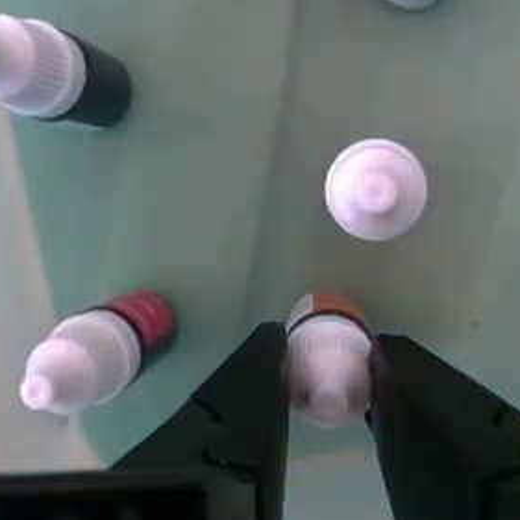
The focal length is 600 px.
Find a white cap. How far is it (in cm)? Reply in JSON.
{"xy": [376, 184], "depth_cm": 9.7}
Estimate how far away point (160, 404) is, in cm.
15.1
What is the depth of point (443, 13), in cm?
13.3
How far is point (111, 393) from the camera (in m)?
0.114
